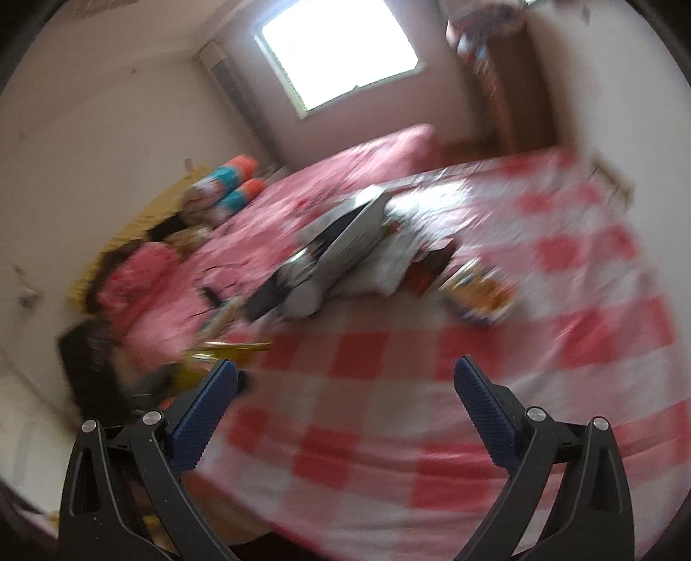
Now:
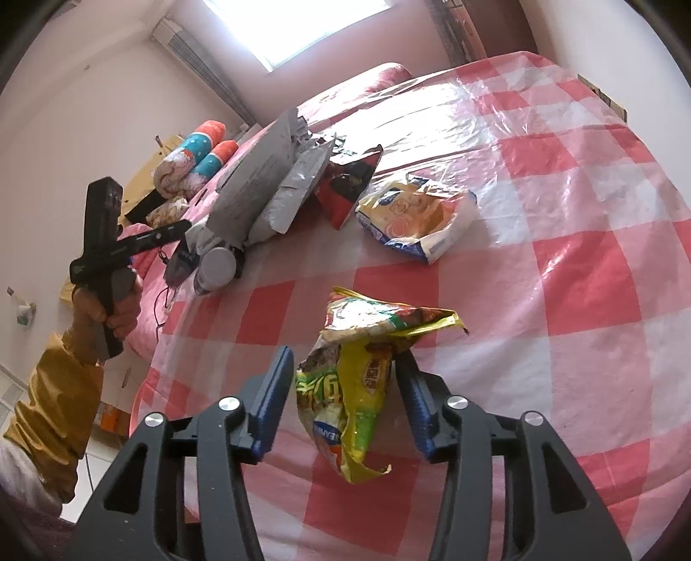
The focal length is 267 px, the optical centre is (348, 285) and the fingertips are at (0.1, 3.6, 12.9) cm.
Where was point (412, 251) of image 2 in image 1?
[483, 321]
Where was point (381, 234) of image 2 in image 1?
[460, 307]
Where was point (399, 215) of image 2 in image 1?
[472, 295]
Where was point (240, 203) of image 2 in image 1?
[340, 261]
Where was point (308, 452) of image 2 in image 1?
[414, 453]
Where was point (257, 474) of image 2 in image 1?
[363, 477]
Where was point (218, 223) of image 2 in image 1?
[321, 272]
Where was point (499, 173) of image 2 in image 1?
[535, 268]
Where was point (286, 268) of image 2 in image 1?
[373, 320]
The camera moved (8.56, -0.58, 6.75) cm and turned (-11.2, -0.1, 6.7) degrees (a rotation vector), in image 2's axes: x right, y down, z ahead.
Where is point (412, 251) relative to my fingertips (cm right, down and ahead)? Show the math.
In image 1: (483, 321)
Lens distortion: too large to triangulate
Depth by eye ≈ 14.9 cm
Right of the camera ≈ 3.7 cm
Down from the camera ≈ -2.0 cm
From the fingertips = (right, down, depth) - fingertips = (3.7, -2.0, 14.9) - (0.1, 3.6, 12.9) = (3.6, -5.6, 2.0) cm
Between the fingers? no
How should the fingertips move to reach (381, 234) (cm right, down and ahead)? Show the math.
In image 1: (460, 307)
Lens distortion: too large to triangulate
Depth by eye ≈ 16.6 cm
Right of the camera = (x - centre x) × depth / focal length = (381 - 348) × 16.6 / 267 = 2.1 cm
Down from the camera = (y - centre y) × depth / focal length = (234 - 285) × 16.6 / 267 = -3.2 cm
From the fingertips = (right, down, depth) - fingertips = (2.1, -3.2, 16.6) - (0.1, 3.6, 12.9) = (2.0, -6.8, 3.7) cm
Between the fingers? no
